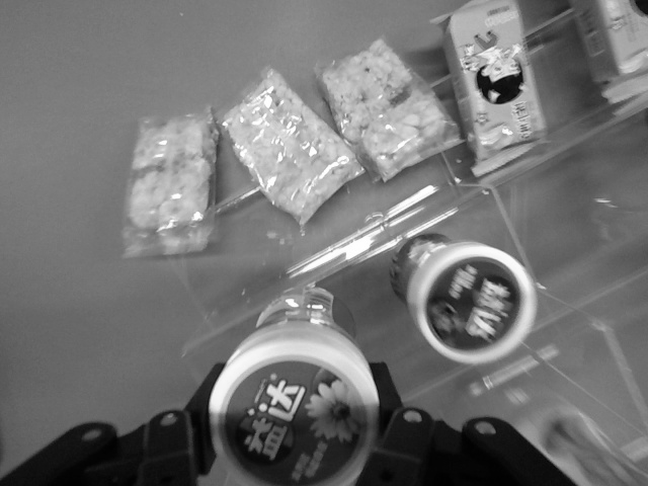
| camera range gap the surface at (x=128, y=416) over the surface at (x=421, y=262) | 16.9 cm. |
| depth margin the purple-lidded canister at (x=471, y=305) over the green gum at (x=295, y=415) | 5.6 cm. |
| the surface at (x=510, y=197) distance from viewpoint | 34.1 cm. |
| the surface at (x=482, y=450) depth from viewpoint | 9.2 cm. |
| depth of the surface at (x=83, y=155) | 33.5 cm. |
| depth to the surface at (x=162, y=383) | 35.5 cm. |
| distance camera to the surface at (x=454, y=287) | 17.4 cm. |
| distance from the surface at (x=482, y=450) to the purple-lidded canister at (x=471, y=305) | 9.0 cm. |
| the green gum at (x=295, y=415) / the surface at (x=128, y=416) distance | 31.5 cm. |
